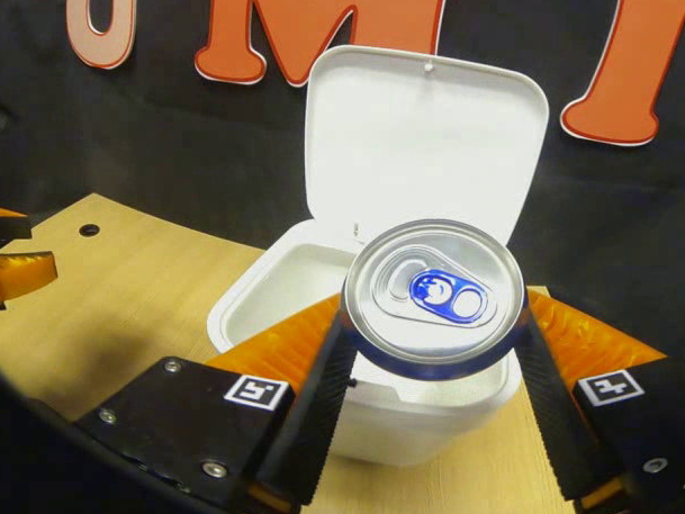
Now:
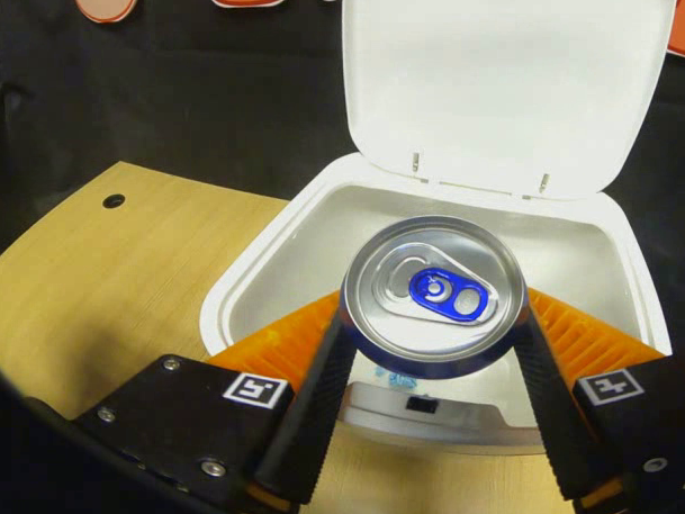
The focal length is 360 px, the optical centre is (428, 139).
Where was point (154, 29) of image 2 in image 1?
[142, 83]
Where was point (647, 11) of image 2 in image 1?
[527, 128]
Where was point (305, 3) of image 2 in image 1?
[275, 87]
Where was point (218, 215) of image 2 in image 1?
[188, 253]
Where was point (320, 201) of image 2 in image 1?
[286, 253]
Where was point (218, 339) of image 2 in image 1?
[221, 341]
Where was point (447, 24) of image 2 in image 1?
[379, 134]
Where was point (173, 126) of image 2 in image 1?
[150, 170]
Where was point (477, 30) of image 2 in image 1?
[400, 140]
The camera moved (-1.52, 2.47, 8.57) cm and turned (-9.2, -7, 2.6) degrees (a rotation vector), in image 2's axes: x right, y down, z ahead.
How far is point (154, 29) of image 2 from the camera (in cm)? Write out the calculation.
In image 1: (142, 83)
Lens distortion: too large to triangulate
Depth by eye: about 38.4 cm
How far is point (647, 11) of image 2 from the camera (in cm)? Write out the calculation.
In image 1: (527, 128)
Lens distortion: too large to triangulate
Depth by eye: about 15.6 cm
